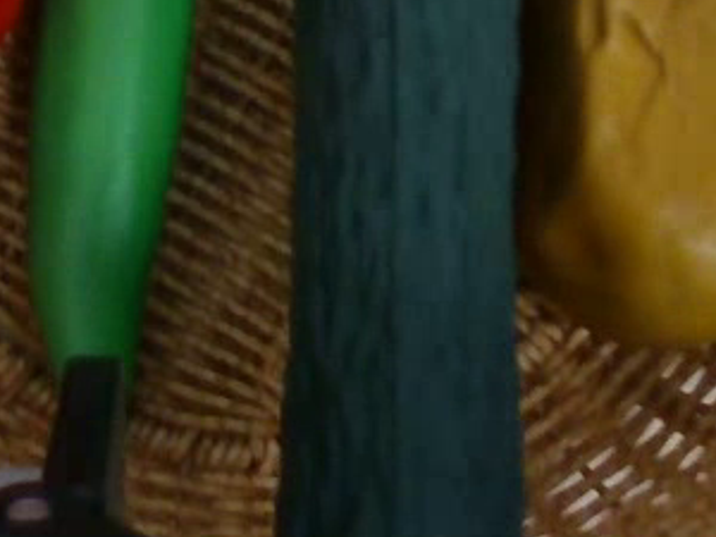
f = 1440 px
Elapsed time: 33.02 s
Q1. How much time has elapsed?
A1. 33.02 s

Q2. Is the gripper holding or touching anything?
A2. The dark finger at the lower left looks to be at or near the tip of the bright green item, but it's not clear whether they touch.

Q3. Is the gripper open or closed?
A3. It's not possible to tell, since only one dark part of it is clearly in view.

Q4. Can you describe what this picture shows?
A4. A blurry close-up of a woven basket holding a smooth bright green item, a long dark green one and a lumpy yellow-brown one, with part of a dark gripper at the lower left.

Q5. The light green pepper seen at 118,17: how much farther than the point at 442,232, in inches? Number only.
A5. 1.4

